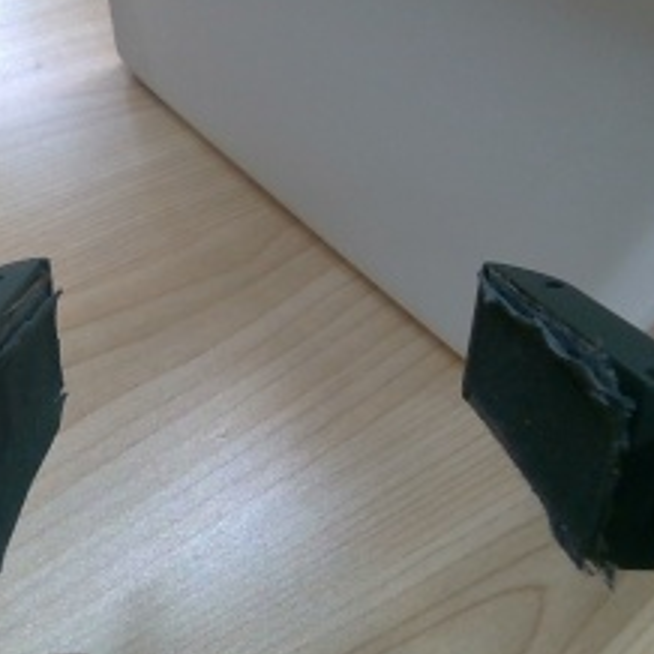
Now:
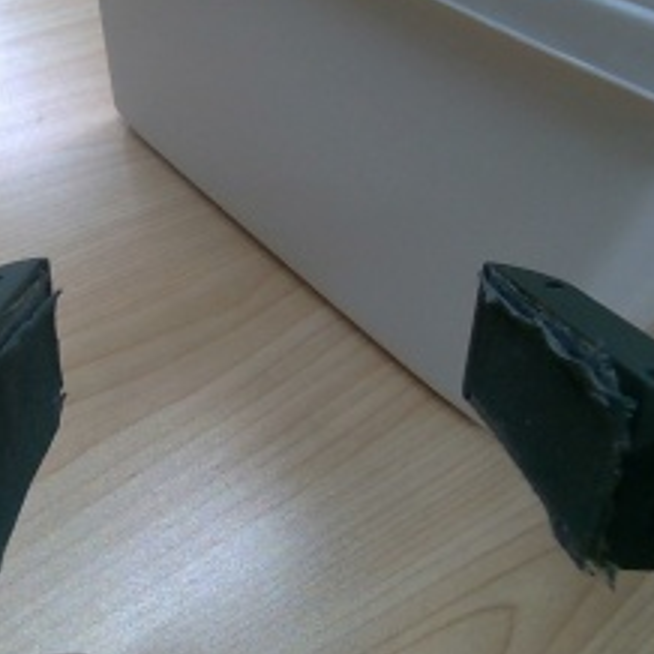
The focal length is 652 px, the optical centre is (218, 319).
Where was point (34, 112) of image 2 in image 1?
[31, 59]
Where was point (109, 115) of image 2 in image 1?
[111, 62]
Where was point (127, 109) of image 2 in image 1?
[131, 58]
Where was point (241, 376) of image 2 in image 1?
[251, 338]
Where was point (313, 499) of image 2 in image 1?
[327, 470]
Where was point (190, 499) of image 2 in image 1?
[195, 469]
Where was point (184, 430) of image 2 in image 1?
[189, 395]
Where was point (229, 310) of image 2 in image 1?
[238, 268]
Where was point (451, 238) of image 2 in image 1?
[485, 184]
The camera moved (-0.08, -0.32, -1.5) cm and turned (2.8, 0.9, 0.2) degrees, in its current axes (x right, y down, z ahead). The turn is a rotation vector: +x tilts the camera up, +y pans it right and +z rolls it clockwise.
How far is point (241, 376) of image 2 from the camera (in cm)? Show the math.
Same point in image 1: (251, 338)
Lens distortion: small
Corrected for the turn = (251, 338) rotated by (-2.8, -0.9, -0.2) degrees = (241, 370)
Parallax in y = 370 - 376 = -6 px, too small to triangulate
Depth by eye: about 21.3 cm
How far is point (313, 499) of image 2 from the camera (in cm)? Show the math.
Same point in image 1: (327, 470)
Lens distortion: small
Corrected for the turn = (327, 470) rotated by (-2.8, -0.9, -0.2) degrees = (318, 503)
Parallax in x = 318 - 313 = 5 px, too small to triangulate
Depth by eye: about 18.8 cm
